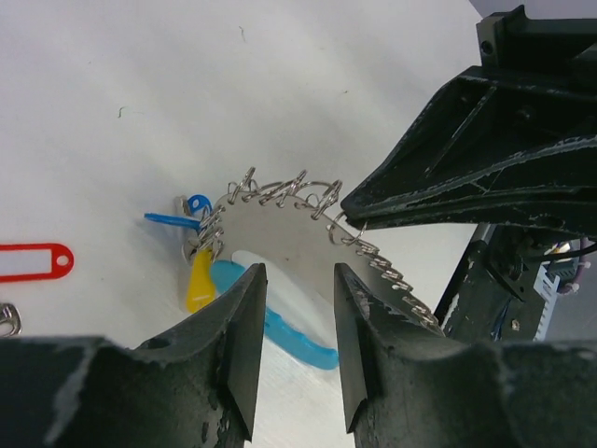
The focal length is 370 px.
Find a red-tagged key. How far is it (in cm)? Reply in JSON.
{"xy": [47, 260], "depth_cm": 21.4}
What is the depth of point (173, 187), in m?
0.261
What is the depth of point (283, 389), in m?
0.260
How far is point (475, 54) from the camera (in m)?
0.496
